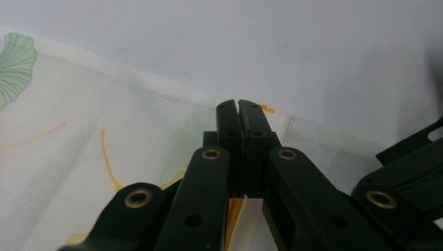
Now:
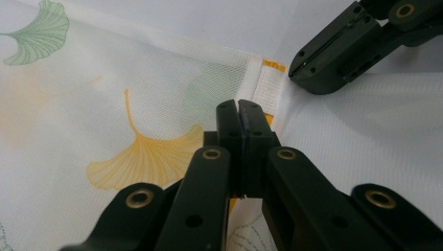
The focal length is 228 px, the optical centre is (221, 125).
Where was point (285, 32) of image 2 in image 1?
[276, 78]
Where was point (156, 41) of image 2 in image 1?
[137, 83]
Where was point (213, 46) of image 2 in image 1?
[200, 91]
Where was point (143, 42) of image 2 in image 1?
[123, 84]
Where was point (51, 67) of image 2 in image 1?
[14, 111]
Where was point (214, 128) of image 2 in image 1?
hidden
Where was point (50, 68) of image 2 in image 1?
[12, 112]
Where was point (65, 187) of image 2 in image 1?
out of view
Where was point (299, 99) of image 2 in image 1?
hidden
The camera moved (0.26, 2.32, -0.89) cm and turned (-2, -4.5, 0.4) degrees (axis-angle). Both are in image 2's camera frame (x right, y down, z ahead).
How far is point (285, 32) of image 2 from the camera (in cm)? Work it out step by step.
Same point in image 1: (276, 78)
Lens distortion: small
Corrected for the turn = (276, 78) rotated by (2, 4.5, -0.4) degrees = (296, 68)
Parallax in y = 68 − 32 = 36 px
Pixels from centre = 68 − 125 = -57 px
Depth = (focal length × move down − pixels from centre × move ahead) ÷ parallax = (228 × 2.32 − (-57) × (-0.89)) ÷ 36 = (528.96 − 50.73) ÷ 36 = 478.23 ÷ 36 = 13.3 cm
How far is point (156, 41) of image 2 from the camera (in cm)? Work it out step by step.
Same point in image 1: (137, 83)
Lens distortion: small
Corrected for the turn = (137, 83) rotated by (2, 4.5, -0.4) degrees = (156, 76)
Parallax in y = 76 − 41 = 35 px
Pixels from centre = 76 − 125 = -49 px
Depth = (focal length × move down − pixels from centre × move ahead) ÷ parallax = (228 × 2.32 − (-49) × (-0.89)) ÷ 35 = (528.96 − 43.61) ÷ 35 = 485.35 ÷ 35 = 13.9 cm
